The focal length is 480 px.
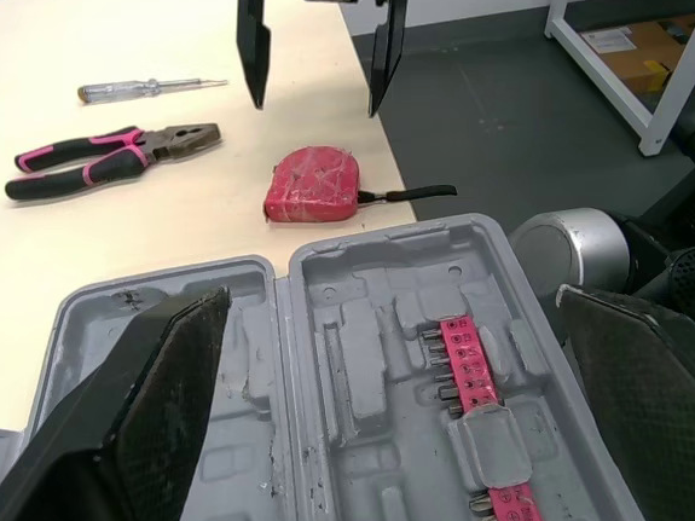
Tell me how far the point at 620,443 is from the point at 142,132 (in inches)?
14.58

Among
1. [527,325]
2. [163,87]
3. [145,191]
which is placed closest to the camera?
[527,325]

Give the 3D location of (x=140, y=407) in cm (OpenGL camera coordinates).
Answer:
(-2.6, -1.9, -6.1)

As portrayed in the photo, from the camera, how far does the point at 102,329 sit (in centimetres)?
26.3

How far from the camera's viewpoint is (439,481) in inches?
7.91

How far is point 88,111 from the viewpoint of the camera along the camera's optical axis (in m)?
0.41

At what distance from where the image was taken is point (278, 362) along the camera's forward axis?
229 millimetres

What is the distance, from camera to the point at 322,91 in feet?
1.29

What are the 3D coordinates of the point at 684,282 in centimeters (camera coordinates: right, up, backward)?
(18.0, -1.2, -25.0)

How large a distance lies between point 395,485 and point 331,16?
0.43 metres

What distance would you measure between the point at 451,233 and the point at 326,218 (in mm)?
80

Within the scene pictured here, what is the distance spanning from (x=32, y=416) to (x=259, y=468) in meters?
0.11

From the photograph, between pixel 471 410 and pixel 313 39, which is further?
pixel 313 39

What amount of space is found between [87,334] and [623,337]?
0.26 m

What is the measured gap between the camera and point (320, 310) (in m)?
0.25

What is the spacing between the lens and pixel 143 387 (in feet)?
0.21

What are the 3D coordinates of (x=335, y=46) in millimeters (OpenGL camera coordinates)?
(-11, 196, -433)

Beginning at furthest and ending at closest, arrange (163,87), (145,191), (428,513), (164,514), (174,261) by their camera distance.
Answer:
(163,87)
(145,191)
(174,261)
(428,513)
(164,514)

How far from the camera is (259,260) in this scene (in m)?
0.26

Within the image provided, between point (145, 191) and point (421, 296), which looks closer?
point (421, 296)

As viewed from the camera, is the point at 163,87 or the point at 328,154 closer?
the point at 328,154

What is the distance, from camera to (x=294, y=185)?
0.993 feet

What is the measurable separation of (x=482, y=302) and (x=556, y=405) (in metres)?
0.06
